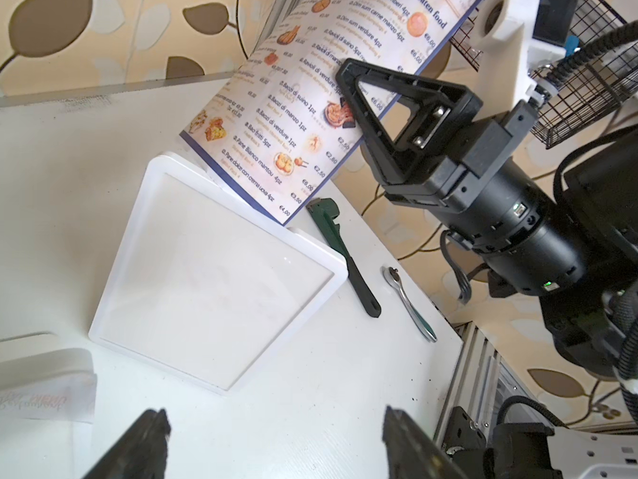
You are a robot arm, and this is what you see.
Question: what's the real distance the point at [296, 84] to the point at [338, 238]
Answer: Around 38.1 centimetres, point to point.

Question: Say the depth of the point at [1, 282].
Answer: It's about 27.2 centimetres away.

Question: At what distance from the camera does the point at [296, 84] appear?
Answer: 22.5 centimetres, roughly.

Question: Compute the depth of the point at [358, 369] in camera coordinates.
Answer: Depth: 49.0 centimetres.

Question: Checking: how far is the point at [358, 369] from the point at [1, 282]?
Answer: That's roughly 45.5 centimetres.

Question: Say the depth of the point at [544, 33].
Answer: The point at [544, 33] sits about 22.6 centimetres away.

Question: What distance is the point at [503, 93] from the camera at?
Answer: Close to 22.1 centimetres.

